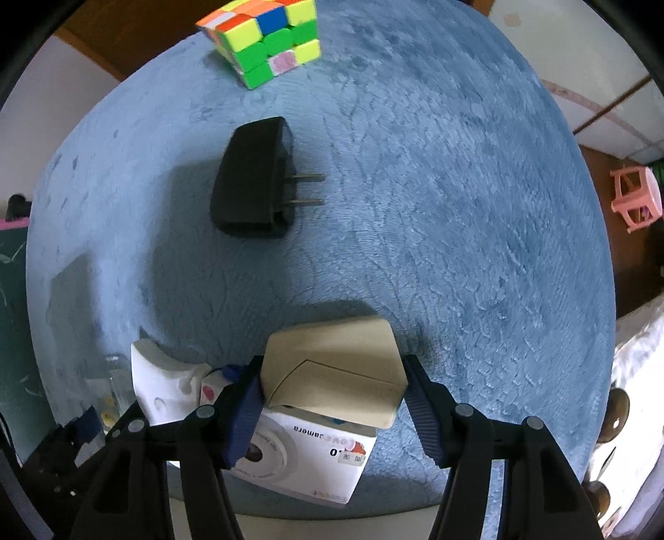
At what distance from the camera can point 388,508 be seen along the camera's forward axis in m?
0.107

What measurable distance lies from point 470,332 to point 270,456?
0.336 feet

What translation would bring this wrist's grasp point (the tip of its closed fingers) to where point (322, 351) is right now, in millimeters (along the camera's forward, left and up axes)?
(-37, 6, 15)

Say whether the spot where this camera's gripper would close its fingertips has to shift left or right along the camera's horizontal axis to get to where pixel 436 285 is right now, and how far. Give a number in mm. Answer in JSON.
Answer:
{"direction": "right", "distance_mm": 41}

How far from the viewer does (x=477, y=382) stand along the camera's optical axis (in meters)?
0.101

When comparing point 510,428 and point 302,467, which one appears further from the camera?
point 302,467

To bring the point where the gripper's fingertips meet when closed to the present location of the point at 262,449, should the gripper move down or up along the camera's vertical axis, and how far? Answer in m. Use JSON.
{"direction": "down", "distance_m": 0.030}

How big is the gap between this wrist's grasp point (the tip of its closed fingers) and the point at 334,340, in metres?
0.041

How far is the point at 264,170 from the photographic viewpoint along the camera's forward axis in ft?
0.268

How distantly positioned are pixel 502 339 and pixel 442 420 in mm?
57

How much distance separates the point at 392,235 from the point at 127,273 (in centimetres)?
14.8

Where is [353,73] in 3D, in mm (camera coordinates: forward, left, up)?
(100, -10, 119)

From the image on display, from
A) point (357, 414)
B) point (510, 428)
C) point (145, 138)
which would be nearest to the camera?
point (510, 428)

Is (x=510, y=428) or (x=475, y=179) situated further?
(x=475, y=179)

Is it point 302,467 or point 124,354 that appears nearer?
point 302,467

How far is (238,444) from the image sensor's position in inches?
2.65

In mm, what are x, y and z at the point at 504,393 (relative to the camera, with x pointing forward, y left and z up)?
(100, -84, -49)

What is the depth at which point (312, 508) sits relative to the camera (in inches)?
4.35

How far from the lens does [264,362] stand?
95 mm

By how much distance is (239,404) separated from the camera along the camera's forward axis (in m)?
0.076

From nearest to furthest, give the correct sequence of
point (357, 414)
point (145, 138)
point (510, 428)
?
point (510, 428)
point (357, 414)
point (145, 138)

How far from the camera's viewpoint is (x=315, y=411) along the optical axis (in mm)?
90

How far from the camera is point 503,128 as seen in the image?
0.094 metres

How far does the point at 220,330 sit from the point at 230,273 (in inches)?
1.06

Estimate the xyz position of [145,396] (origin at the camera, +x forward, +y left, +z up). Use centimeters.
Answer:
(10.0, 10.2, -5.5)

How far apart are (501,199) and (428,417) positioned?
10.1 centimetres

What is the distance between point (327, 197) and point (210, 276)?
65 mm
